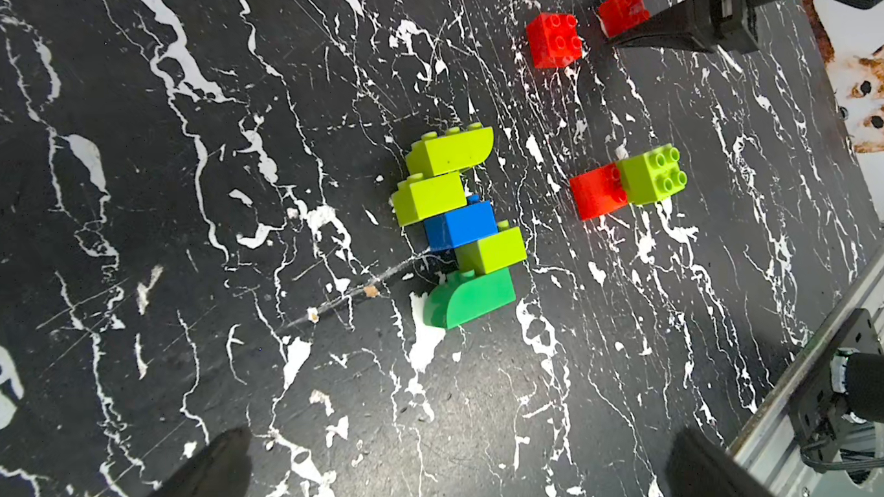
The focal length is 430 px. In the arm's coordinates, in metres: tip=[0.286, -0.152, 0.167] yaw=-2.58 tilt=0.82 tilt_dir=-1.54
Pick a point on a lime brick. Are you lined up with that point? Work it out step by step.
Lime brick: at (457, 150)
Spot straight below the gripper: (322, 369)
Offset right in the picture ~ 0.060 m
Offset up in the picture ~ 0.111 m
Picture right, in the arm's axes = (cos(yaw), sin(yaw)) = (cos(-2.58), sin(-2.58)) = (-0.846, -0.533)
Picture up, in the arm's axes = (-sin(yaw), cos(yaw)) = (0.533, -0.846)
Move = offset right * picture right + offset up * picture up = 0.060 * (-0.846, -0.533) + 0.111 * (0.533, -0.846) = (0.008, -0.126) m
Goal = tip + move = (0.286, -0.152) + (0.008, -0.126) = (0.294, -0.278) m
Length of the move = sqrt(0.008**2 + (-0.126)**2) = 0.126 m
Lined up (within 0.02 m)? 0.126 >= 0.02, so no
